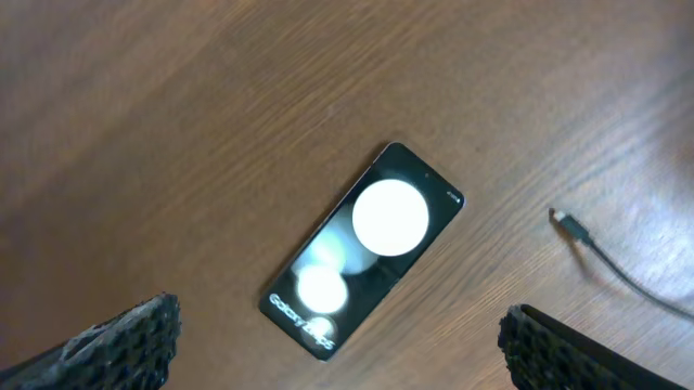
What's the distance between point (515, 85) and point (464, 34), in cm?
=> 5.4 centimetres
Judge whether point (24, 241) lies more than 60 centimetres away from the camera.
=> no
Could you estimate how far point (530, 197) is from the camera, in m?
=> 0.263 metres
